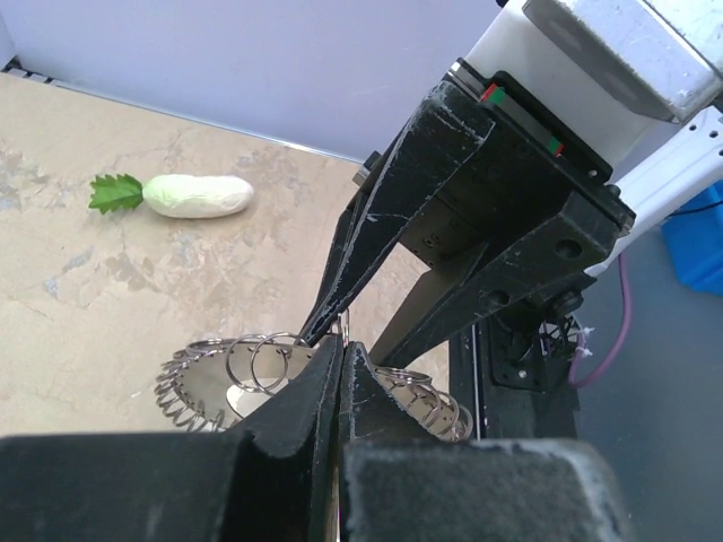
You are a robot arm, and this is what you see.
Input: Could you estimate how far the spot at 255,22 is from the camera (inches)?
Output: Maybe 23.9 in.
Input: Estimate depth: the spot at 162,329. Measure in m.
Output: Somewhere near 0.469 m.
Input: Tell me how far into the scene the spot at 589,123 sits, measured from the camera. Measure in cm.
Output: About 13.0 cm from the camera.
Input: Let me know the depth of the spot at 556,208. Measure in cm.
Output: The spot at 556,208 sits about 13.5 cm away.
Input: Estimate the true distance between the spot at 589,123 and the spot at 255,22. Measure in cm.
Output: About 60.8 cm apart.
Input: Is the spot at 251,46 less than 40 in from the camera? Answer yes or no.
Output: Yes.
